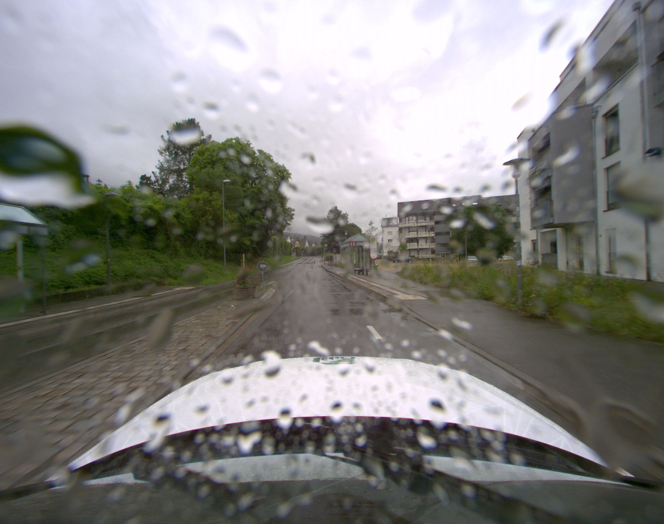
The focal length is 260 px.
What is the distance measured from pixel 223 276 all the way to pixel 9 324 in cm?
1391

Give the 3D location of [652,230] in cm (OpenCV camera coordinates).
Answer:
(1411, -137, 1154)

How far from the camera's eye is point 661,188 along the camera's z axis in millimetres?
8668

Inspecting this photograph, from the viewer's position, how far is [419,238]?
6417 centimetres

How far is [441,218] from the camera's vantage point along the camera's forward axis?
6261cm

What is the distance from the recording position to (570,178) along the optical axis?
1556 centimetres

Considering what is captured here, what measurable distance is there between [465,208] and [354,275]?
45.4m

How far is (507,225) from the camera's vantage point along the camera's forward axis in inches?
2040

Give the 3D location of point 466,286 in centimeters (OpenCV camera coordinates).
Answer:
(535, 97, 1044)

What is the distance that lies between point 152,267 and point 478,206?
57.6 metres

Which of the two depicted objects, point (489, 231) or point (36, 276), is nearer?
point (36, 276)

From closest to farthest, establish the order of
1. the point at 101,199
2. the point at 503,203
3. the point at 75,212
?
the point at 75,212
the point at 101,199
the point at 503,203

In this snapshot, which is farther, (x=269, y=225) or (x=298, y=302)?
(x=269, y=225)

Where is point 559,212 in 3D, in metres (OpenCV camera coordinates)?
(13.79, -2.95, 15.82)

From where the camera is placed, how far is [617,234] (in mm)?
13721

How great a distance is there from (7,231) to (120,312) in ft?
11.6

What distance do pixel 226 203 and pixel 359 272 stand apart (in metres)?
14.4

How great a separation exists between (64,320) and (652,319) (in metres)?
13.6

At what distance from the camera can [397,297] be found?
8770 millimetres

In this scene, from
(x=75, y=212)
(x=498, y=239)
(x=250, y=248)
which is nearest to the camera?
(x=75, y=212)

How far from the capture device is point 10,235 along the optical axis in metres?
7.65

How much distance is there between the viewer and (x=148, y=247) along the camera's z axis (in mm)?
16944
